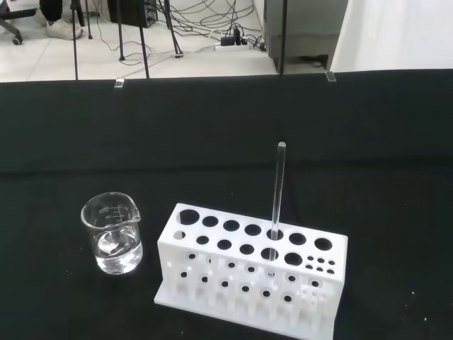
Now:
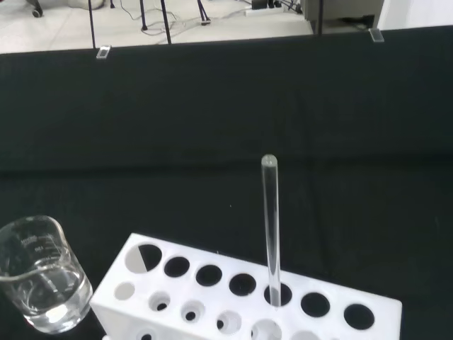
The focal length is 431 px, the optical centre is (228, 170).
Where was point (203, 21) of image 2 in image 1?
[177, 54]
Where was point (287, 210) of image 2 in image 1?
[271, 197]
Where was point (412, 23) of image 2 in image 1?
[359, 67]
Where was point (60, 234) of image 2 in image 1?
[132, 203]
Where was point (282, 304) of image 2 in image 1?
[278, 239]
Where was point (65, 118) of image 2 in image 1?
[98, 133]
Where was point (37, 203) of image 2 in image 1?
[89, 193]
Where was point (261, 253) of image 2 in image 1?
hidden
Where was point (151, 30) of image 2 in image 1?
[128, 60]
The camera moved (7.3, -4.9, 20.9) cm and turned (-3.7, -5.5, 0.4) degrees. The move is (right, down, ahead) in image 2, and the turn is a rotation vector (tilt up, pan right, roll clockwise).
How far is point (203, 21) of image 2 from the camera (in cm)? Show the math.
In image 1: (177, 54)
Lens distortion: small
With the camera's turn undone = (177, 54) rotated by (3.7, 5.5, -0.4) degrees = (217, 25)
Shift in x = 217 − 203 = 14 px
Pixels from centre = 217 − 228 = -11 px
Depth = (focal length × move right − pixels from centre × move ahead) / shift = (431 × 7.3 − (-11) × 20.9) / 14 = (3146.3 − (-229.9)) / 14 = 3376.2 / 14 = 241.2 cm
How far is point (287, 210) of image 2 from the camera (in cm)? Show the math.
In image 1: (271, 197)
Lens distortion: small
With the camera's turn undone = (271, 197) rotated by (3.7, 5.5, -0.4) degrees = (313, 169)
Shift in y = 169 − 210 = -41 px
Pixels from centre = 169 − 170 = -1 px
Depth = (focal length × move down − pixels from centre × move ahead) / shift = (431 × (-4.9) − (-1) × 20.9) / (-41) = (-2111.9 − (-20.9)) / (-41) = -2091 / (-41) = 51.0 cm
